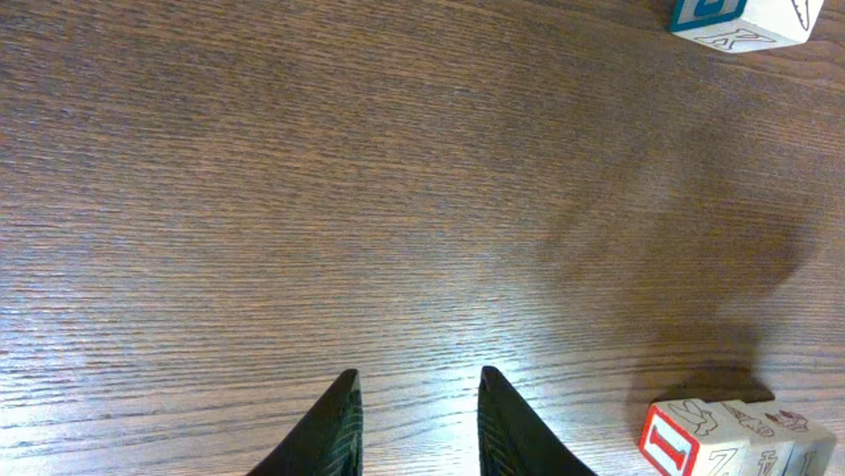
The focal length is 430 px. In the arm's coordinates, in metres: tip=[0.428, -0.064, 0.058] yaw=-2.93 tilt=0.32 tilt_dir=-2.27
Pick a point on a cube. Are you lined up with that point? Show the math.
Cube: pixel (732, 25)
Going straight down, the gripper lands at: (374, 284)
Error right in the image ≈ 0.115 m
Error up in the image ≈ 0.090 m
Image right, in the arm's axes = (cos(yaw), sin(yaw)) = (cos(-2.93), sin(-2.93)) = (-0.978, -0.210)
Image up, in the arm's axes = (-sin(yaw), cos(yaw)) = (0.210, -0.978)
Move = error right · image right + error up · image up = 0.115 · (-0.978, -0.210) + 0.090 · (0.210, -0.978) = (-0.094, -0.112) m
Goal = tip + move = (0.428, -0.064) + (-0.094, -0.112) = (0.334, -0.176) m
Length of the move = √((-0.094)² + (-0.112)²) = 0.146 m
Lined up (within 0.02 m)? 0.146 ≥ 0.02, so no
